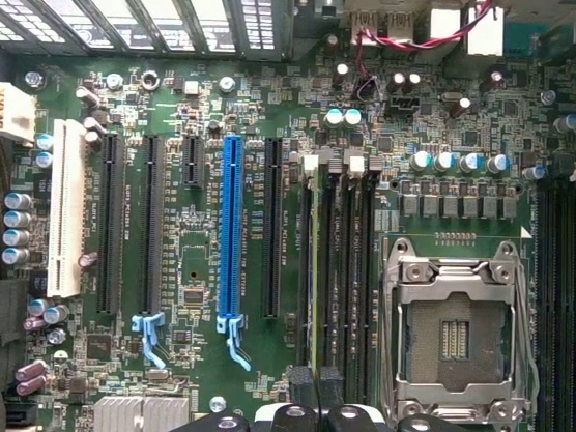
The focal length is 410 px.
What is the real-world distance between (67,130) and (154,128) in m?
0.040

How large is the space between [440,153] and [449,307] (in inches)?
3.10

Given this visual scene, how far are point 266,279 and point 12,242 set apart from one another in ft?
0.414

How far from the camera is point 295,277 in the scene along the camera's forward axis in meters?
0.209

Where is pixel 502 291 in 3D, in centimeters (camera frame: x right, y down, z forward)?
(10.9, 3.8, 20.3)

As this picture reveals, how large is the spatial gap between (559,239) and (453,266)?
0.196 feet

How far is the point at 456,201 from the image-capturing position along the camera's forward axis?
20.9 centimetres

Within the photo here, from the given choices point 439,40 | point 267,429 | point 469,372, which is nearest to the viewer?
point 267,429

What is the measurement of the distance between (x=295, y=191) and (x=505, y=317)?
0.127 m

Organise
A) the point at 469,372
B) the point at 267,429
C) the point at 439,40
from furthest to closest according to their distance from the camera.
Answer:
the point at 469,372
the point at 439,40
the point at 267,429

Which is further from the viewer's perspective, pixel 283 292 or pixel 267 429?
pixel 283 292

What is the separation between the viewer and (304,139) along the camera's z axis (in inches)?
8.42

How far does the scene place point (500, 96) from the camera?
21.7 cm

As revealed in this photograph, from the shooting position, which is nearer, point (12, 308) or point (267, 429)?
point (267, 429)

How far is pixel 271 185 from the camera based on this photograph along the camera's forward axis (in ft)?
0.677

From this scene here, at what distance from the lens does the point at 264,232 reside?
0.207 meters

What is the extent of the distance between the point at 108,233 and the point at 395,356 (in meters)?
0.156

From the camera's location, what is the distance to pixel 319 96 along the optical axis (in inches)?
8.48

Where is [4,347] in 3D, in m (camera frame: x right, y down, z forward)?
(-0.133, 0.062, 0.190)

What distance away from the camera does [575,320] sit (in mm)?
209

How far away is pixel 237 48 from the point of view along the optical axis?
0.203 metres

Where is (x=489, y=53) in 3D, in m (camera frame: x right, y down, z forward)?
(0.093, -0.075, 0.188)
